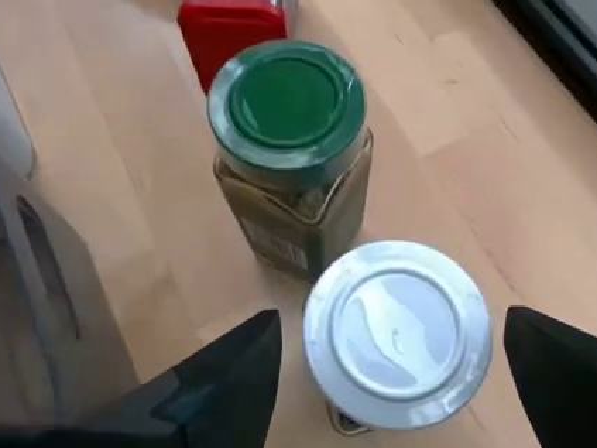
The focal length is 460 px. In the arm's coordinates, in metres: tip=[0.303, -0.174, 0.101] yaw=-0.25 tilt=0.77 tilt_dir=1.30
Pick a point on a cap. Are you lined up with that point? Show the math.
Cap: at (395, 315)
Going straight down, the gripper lands at: (388, 335)
Gap right in the image ≈ 0.002 m
Gap up in the image ≈ 0.006 m
Image right, in the arm's axes = (cos(yaw), sin(yaw)) = (cos(-0.25), sin(-0.25)) = (0.969, -0.247)
Image up, in the arm's axes = (-sin(yaw), cos(yaw)) = (0.247, 0.969)
Move = gap right × image right + gap up × image up = 0.002 × (0.969, -0.247) + 0.006 × (0.247, 0.969) = (0.003, 0.005) m
Target = tip + move = (0.303, -0.174) + (0.003, 0.005) = (0.306, -0.169) m
Distance to move = √(0.003² + 0.005²) = 0.006 m
Lined up (within 0.02 m)? 0.006 < 0.02, so yes
